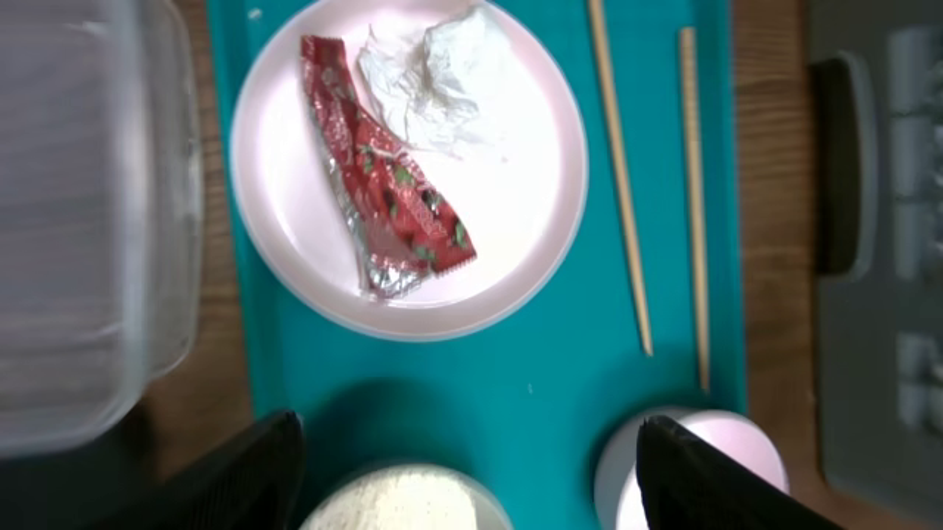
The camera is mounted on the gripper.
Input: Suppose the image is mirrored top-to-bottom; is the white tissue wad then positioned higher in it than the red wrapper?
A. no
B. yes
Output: A
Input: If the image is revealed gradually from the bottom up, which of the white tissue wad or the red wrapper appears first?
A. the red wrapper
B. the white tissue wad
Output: A
